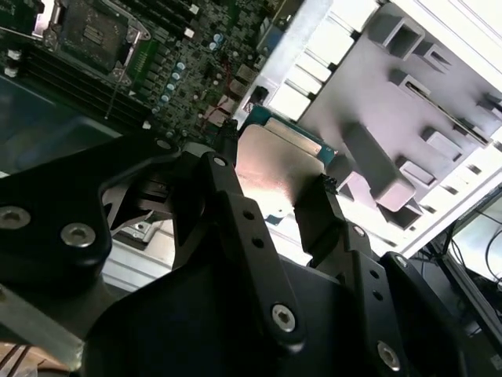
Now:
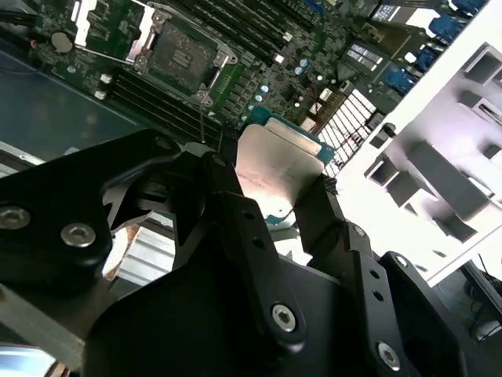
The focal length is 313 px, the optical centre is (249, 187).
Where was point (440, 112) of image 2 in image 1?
[371, 92]
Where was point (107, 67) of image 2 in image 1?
[15, 43]
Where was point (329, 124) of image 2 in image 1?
[242, 101]
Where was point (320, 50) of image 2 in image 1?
[235, 25]
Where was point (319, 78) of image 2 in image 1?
[235, 53]
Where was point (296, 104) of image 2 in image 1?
[215, 82]
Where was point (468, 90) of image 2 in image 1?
[398, 68]
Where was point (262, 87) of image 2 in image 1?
[178, 64]
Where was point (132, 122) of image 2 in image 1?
[51, 102]
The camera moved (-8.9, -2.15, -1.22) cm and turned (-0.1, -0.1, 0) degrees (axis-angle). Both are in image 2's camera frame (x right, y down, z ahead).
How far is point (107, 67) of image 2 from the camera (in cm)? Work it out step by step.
Same point in image 1: (15, 43)
Lens distortion: small
Corrected for the turn = (15, 43) rotated by (0.1, 0.1, 0) degrees = (16, 43)
Disparity in x = 16 - 107 = -91 px
Pixels from centre = 16 - 249 = -233 px
Depth = (focal length × move right - pixels from centre × move ahead) / disparity = (313 × (-8.9) - (-233) × (-1.22)) / (-91) = (-2785.7 - 284.26) / (-91) = -3069.96 / (-91) = 33.7 cm
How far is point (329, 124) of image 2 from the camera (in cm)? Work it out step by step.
Same point in image 1: (242, 101)
Lens distortion: small
Corrected for the turn = (242, 101) rotated by (0.1, 0.1, 0) degrees = (243, 100)
Disparity in x = 243 - 329 = -86 px
Pixels from centre = 243 - 249 = -6 px
Depth = (focal length × move right - pixels from centre × move ahead) / disparity = (313 × (-8.9) - (-6) × (-1.22)) / (-86) = (-2785.7 - 7.32) / (-86) = -2793.02 / (-86) = 32.5 cm
